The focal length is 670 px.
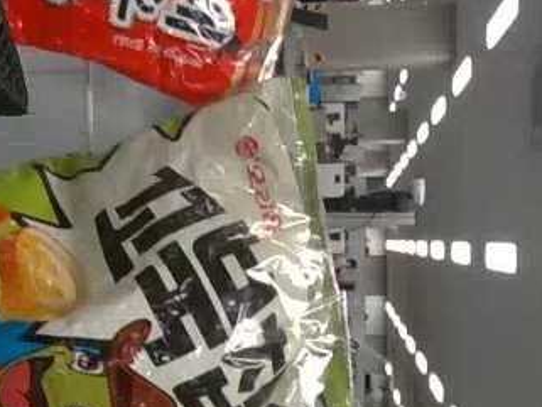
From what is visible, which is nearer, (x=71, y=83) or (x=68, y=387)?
(x=68, y=387)

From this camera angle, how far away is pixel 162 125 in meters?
0.286

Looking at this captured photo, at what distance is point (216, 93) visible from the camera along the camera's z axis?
28.9 centimetres

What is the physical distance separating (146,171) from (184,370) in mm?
81

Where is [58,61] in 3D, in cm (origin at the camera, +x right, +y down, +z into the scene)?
(-9.6, -6.4, 30.9)

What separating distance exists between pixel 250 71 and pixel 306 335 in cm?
11.6

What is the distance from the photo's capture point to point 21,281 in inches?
9.43

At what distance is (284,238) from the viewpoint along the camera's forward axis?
264mm

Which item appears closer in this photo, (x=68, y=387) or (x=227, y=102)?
(x=68, y=387)

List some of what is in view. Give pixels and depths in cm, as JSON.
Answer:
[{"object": "Gkobukchip bag", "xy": [127, 301], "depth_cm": 23.9}]

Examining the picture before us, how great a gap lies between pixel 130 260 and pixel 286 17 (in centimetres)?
13.3

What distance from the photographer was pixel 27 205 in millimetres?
261

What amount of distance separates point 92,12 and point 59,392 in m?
0.142

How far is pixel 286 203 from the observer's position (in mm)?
270

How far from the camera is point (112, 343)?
23.3 cm

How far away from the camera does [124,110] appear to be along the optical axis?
1.004 feet

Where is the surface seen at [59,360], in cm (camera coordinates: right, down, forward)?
(-7.3, 5.5, 22.9)
